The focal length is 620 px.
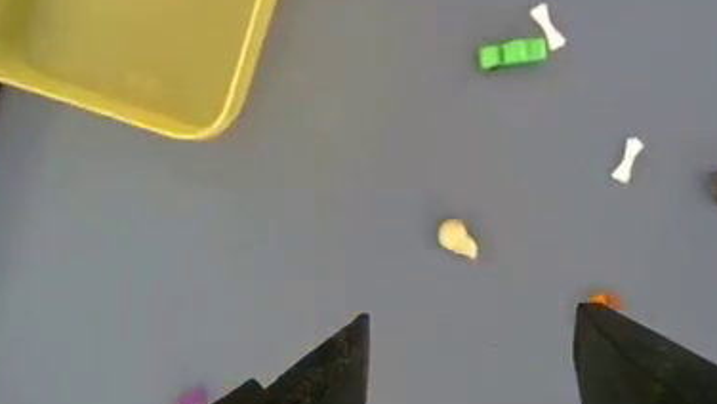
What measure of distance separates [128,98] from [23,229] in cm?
8.7

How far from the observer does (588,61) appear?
33.5 centimetres

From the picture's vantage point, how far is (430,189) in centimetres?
33.5

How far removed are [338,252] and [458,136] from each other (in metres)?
0.091

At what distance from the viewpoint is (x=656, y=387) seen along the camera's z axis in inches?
2.88

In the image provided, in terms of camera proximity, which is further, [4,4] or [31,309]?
[31,309]

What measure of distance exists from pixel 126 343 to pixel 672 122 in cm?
32.2

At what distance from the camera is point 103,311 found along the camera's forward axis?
1.091ft

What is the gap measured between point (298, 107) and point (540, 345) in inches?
7.38

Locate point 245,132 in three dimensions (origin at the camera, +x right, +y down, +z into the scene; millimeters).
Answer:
(-59, -36, 333)

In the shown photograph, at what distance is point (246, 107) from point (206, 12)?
0.052 m

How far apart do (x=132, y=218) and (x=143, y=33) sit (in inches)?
3.73

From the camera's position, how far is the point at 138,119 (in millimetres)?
282

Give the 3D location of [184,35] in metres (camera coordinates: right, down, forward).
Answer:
(-0.088, -0.085, 0.329)

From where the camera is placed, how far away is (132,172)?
33.2cm

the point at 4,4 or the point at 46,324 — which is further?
the point at 46,324

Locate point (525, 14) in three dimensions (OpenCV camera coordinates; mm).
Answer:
(91, -102, 334)

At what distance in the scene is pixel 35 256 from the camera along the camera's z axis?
331 mm

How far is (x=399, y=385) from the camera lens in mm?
337

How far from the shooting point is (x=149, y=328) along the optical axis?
0.334 meters
